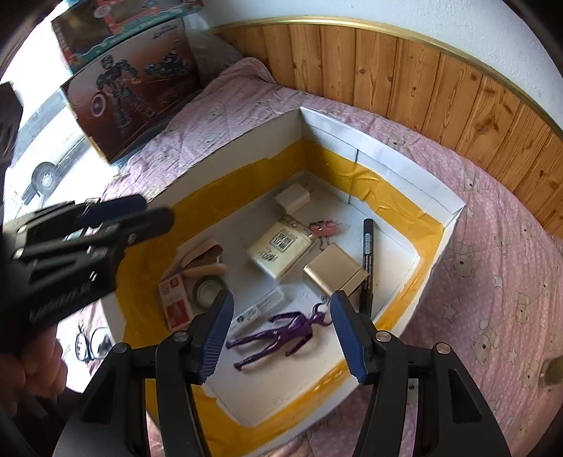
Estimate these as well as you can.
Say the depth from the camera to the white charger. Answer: 29.0 cm.
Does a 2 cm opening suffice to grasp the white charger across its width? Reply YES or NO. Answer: NO.
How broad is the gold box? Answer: 5.2 cm.
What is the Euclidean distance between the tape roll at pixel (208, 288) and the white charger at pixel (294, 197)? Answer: 16.5 cm.
